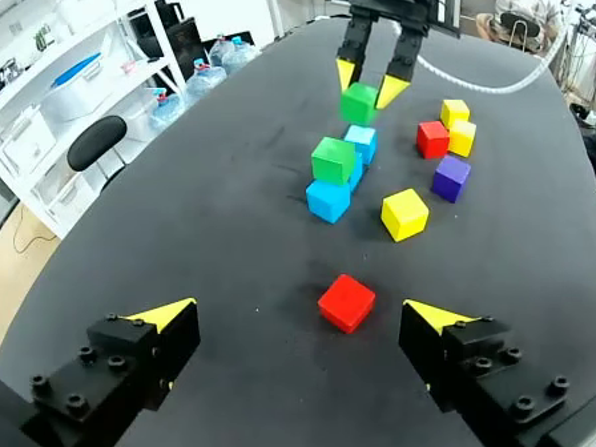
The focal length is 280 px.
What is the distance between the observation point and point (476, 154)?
0.28 meters

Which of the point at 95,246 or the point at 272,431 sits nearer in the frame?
the point at 272,431

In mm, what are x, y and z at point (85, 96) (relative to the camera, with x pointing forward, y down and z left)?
(971, -595, 1043)

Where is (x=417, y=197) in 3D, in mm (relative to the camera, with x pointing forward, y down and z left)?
(229, -21, -104)

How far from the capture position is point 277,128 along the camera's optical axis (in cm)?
37.0

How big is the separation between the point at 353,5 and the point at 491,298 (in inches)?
11.51

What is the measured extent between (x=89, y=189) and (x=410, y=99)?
1.53 m

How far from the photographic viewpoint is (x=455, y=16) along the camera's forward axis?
1674mm

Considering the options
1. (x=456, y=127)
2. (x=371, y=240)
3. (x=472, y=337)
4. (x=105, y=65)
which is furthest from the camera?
(x=105, y=65)

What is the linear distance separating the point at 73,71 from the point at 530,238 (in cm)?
177.9

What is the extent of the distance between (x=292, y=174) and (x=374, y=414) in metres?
0.25

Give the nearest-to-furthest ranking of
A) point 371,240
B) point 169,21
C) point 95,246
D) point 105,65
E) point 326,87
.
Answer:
point 371,240
point 95,246
point 326,87
point 105,65
point 169,21

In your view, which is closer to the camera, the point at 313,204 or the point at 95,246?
the point at 313,204

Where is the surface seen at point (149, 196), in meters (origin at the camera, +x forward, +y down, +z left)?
(0.334, -0.033, 0.197)

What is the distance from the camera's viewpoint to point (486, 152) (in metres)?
0.28

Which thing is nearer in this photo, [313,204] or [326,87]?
[313,204]

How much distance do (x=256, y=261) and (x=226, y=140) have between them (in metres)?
0.20

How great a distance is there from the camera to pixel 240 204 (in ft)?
0.98

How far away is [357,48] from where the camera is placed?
225 millimetres

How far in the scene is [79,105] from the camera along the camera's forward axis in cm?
99.1

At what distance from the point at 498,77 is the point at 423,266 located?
0.46m

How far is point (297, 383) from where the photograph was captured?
18.7 cm

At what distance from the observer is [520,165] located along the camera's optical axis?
26.4cm
